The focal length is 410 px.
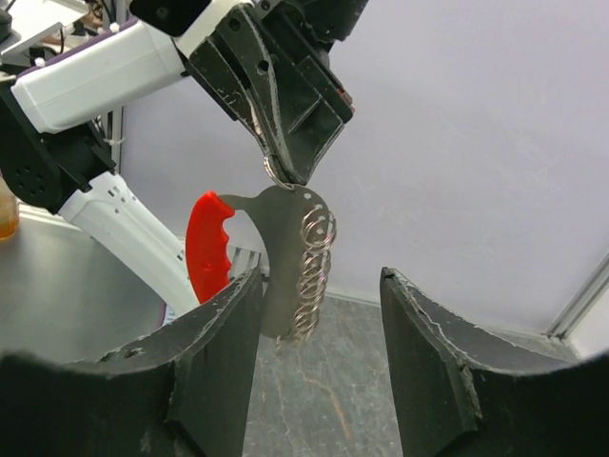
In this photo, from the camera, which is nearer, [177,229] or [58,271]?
[58,271]

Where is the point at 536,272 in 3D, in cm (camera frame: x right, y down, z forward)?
(50.3, 9.6, 86.2)

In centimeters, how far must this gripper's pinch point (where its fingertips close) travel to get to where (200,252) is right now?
11.4

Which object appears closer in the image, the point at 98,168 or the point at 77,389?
the point at 77,389

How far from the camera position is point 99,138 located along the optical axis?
1.549 ft

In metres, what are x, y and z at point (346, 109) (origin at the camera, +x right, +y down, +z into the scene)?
(0.029, -0.081, 0.278)

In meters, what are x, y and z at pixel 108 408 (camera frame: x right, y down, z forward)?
(-0.023, 0.021, 0.050)

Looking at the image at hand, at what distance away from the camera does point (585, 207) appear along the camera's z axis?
2.549 ft

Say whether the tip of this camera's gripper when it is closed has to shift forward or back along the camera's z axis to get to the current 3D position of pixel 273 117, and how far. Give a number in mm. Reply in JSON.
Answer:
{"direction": "forward", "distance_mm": 89}

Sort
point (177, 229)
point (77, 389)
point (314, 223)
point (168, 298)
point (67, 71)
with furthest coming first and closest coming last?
point (177, 229)
point (168, 298)
point (67, 71)
point (314, 223)
point (77, 389)

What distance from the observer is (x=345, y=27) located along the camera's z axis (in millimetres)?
327

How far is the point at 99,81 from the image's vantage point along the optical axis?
0.38m

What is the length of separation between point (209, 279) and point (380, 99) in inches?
21.09

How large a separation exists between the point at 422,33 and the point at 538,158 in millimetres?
315

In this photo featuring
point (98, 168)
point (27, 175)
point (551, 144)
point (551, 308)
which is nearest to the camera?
point (27, 175)

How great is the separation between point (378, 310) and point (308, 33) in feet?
1.93

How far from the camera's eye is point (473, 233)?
32.16 inches

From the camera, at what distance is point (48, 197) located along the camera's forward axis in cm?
42.7

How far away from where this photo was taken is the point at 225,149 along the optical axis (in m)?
0.74

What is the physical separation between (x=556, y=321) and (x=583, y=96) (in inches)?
20.67

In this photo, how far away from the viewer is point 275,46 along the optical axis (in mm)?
260

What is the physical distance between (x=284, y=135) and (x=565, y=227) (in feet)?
2.58

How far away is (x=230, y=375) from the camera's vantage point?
0.10m

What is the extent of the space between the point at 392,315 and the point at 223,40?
218 millimetres

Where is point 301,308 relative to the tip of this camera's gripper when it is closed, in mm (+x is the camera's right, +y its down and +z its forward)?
(-8, 26, 74)

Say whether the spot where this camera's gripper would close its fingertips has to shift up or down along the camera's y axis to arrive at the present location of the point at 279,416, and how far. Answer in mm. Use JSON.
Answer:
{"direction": "down", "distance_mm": 238}

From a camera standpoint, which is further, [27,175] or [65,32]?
[65,32]
